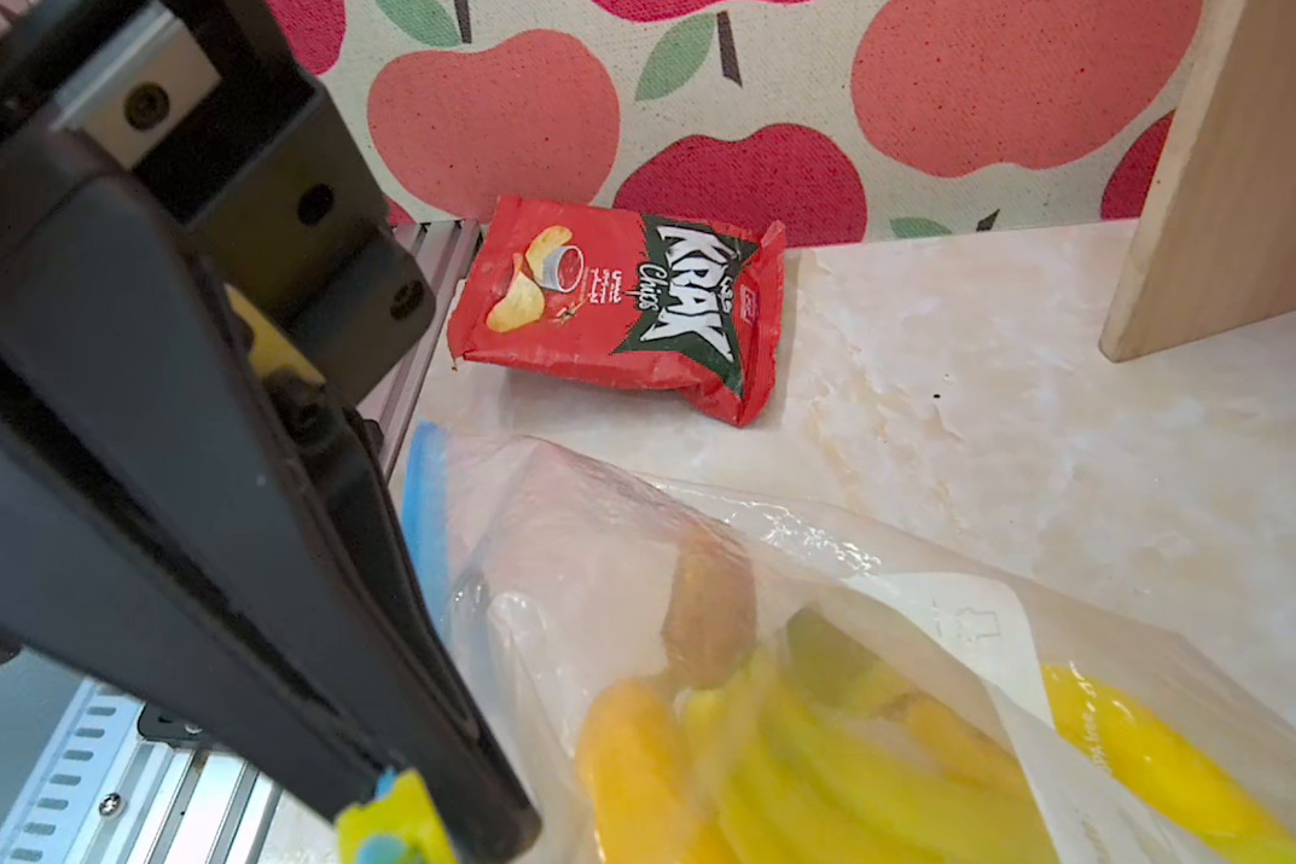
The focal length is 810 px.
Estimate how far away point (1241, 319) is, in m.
0.42
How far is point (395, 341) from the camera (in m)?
0.14
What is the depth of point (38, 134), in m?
0.09
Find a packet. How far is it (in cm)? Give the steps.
Location: (604, 296)
Edge pixels: (479, 256), (781, 330)
Size in the image = sqrt((781 - 479)**2 + (330 - 256)**2) = 311 px
Physical size ~ 19.1 cm
Depth = focal length * physical size / size in the image = 810 * 19.1 / 311 = 49.7 cm
